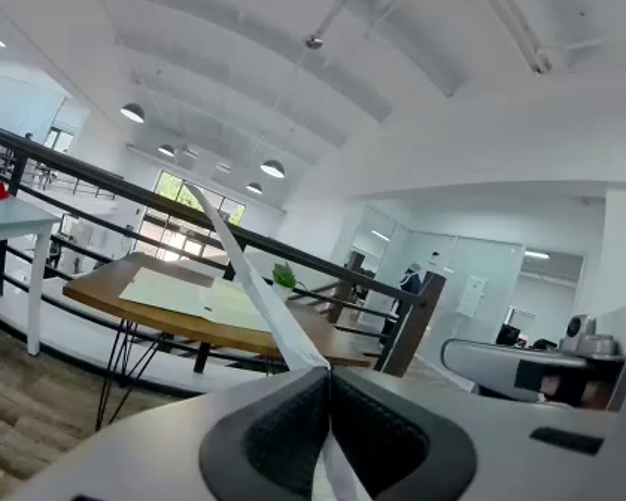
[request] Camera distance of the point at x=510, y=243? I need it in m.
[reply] 2.84 m
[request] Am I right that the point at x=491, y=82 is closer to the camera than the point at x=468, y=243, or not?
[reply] Yes
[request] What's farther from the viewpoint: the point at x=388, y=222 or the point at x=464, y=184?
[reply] The point at x=388, y=222
